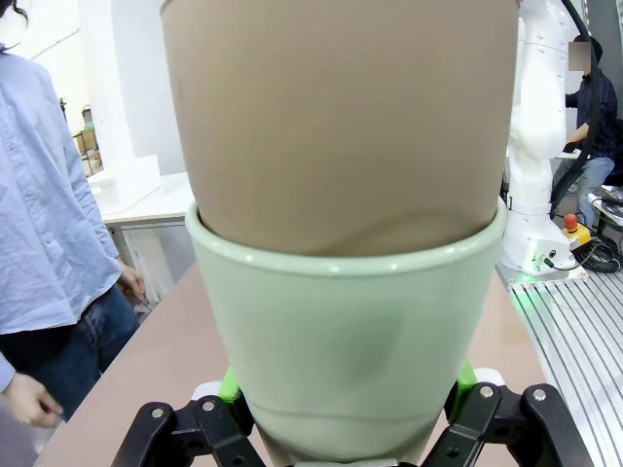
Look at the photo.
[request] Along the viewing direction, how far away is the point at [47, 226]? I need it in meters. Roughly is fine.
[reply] Approx. 0.48 m
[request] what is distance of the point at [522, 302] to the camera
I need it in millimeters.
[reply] Approx. 681 mm
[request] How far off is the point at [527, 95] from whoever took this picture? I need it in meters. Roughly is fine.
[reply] Approx. 0.62 m
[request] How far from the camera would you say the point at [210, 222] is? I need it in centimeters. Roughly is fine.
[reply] Approx. 7 cm
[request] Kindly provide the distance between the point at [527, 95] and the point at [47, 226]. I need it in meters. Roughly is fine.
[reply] Approx. 0.97 m
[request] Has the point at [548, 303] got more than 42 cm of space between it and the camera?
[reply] Yes
